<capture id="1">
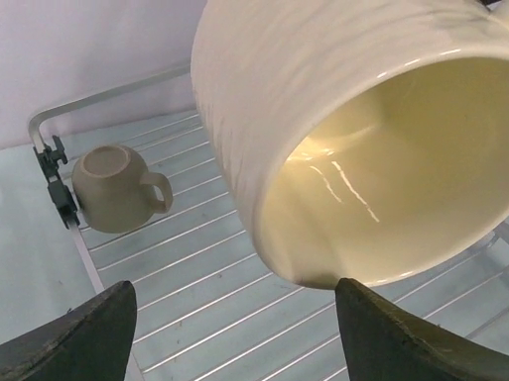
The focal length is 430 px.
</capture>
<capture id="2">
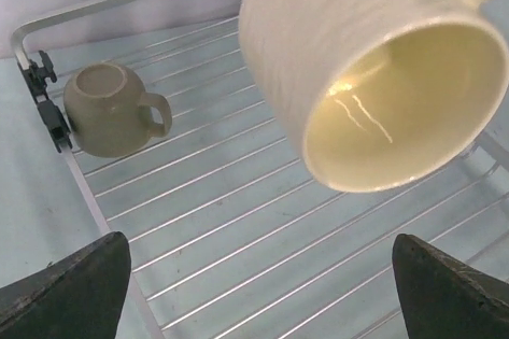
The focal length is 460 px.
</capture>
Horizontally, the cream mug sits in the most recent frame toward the right.
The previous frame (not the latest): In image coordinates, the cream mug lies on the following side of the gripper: right.
